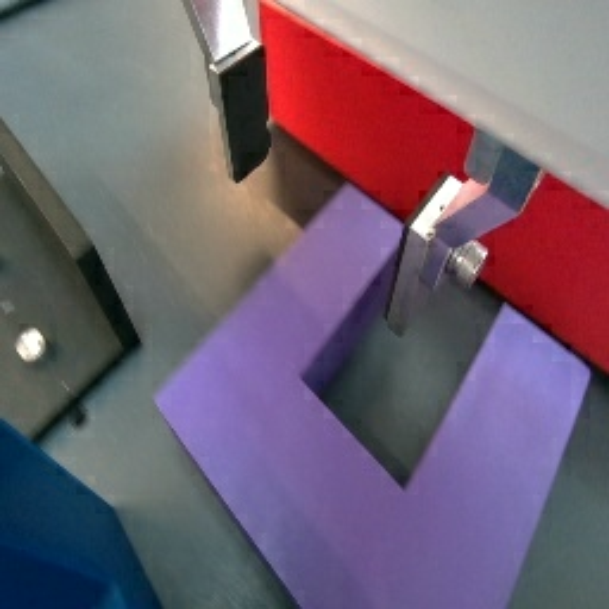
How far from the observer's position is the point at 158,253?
0.590 feet

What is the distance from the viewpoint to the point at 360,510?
0.100 meters

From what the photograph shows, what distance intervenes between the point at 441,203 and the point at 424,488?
0.062m

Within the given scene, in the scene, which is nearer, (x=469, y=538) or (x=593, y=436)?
(x=469, y=538)

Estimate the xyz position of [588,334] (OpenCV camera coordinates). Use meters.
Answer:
(0.113, 0.009, 0.143)

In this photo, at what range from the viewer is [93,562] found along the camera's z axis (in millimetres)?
83

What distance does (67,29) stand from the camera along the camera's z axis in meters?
0.277

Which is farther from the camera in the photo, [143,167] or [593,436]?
[143,167]

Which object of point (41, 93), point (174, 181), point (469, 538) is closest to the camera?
point (469, 538)

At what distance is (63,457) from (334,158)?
15.9 centimetres

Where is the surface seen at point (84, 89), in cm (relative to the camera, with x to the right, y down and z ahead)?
(-14.1, -10.6, 24.2)

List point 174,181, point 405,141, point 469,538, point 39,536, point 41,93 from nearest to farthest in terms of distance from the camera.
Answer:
1. point 39,536
2. point 469,538
3. point 405,141
4. point 174,181
5. point 41,93

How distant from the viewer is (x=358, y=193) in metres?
0.154

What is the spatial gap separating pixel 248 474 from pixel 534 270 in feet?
0.408

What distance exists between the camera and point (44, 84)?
0.245 metres

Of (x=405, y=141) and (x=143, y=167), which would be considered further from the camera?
(x=143, y=167)

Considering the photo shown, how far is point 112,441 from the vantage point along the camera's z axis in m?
0.139

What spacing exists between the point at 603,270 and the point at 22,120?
0.304 metres

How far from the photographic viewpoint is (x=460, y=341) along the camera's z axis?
0.157 m

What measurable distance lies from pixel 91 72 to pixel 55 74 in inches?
0.93

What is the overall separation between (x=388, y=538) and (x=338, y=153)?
5.65 inches

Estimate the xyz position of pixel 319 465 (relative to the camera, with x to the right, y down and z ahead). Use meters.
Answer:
(0.006, 0.034, 0.105)

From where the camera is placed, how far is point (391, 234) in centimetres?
14.4
